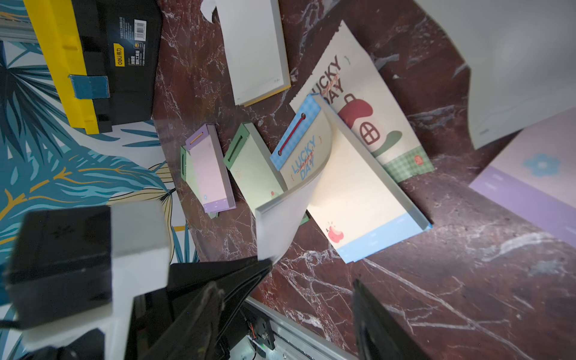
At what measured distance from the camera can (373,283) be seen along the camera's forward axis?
0.220 metres

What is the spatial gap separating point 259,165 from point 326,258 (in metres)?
0.143

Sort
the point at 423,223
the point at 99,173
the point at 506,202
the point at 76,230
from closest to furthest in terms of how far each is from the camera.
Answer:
the point at 76,230 < the point at 506,202 < the point at 423,223 < the point at 99,173

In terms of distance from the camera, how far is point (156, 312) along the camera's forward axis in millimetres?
128

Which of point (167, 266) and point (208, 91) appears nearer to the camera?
point (167, 266)

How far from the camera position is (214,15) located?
0.285 metres

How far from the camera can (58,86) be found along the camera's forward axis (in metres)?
0.404

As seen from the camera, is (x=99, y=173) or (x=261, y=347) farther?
(x=99, y=173)

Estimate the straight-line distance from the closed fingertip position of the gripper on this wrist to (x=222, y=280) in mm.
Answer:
75

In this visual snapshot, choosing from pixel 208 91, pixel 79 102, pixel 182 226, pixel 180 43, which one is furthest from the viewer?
pixel 182 226

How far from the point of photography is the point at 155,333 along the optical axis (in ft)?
0.396

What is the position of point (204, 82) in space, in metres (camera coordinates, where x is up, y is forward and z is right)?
(0.152, 0.352, -0.137)

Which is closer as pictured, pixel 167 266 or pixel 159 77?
pixel 167 266

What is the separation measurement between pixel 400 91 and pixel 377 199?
0.082 m

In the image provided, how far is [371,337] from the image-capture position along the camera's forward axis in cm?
7.6

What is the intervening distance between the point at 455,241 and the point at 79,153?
0.803 meters

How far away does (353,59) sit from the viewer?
0.168 meters

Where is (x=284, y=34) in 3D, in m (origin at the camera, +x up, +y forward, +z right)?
(0.140, 0.213, 0.002)

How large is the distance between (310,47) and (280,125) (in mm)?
86

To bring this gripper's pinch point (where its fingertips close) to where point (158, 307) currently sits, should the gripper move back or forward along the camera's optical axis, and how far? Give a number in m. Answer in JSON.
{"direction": "forward", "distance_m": 0.034}

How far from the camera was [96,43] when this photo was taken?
1.192 ft

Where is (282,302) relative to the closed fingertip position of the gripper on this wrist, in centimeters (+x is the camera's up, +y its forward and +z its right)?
(-15.9, 26.8, -0.2)

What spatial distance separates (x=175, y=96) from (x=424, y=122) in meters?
0.477

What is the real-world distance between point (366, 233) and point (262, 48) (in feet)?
0.689

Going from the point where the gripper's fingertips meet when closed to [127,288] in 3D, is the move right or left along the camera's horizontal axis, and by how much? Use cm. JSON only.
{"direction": "left", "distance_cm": 6.3}

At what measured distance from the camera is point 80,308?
75 mm

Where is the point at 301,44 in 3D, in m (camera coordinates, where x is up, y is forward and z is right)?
(0.123, 0.202, 0.019)
